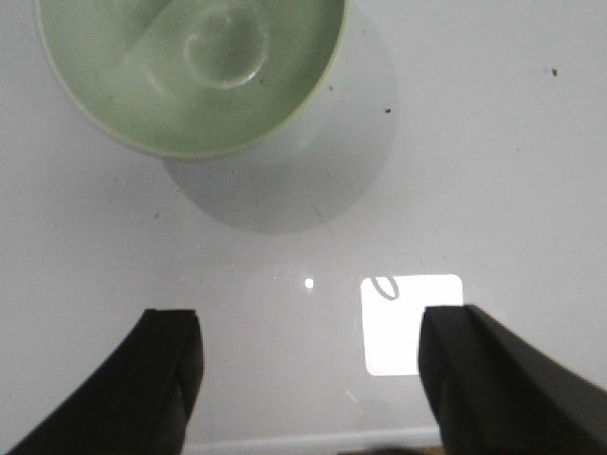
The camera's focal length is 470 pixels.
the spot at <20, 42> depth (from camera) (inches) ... 10
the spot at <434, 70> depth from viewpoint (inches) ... 10
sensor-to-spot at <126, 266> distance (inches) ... 11
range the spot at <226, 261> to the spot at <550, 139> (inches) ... 7
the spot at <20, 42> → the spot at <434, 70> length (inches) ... 9
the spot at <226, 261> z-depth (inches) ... 10
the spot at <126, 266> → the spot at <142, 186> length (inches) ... 2
